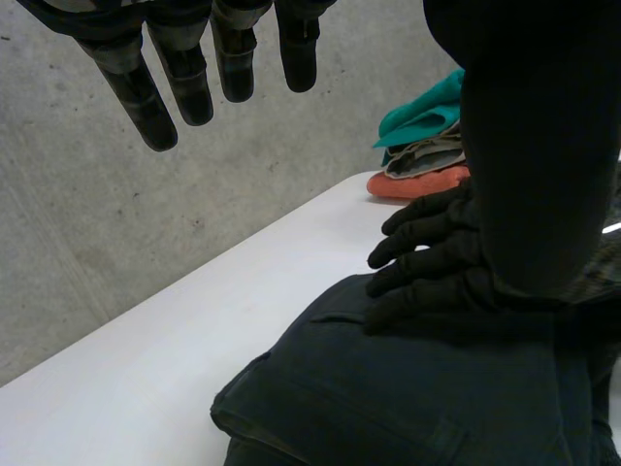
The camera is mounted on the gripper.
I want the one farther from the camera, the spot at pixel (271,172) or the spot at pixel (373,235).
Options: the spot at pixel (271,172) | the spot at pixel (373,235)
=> the spot at pixel (271,172)
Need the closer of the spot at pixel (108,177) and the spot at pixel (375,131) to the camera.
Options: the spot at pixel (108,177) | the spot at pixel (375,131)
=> the spot at pixel (108,177)
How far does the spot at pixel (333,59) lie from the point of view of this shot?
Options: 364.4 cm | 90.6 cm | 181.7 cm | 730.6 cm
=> 90.6 cm
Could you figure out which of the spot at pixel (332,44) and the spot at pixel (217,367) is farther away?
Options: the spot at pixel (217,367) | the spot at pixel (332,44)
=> the spot at pixel (332,44)
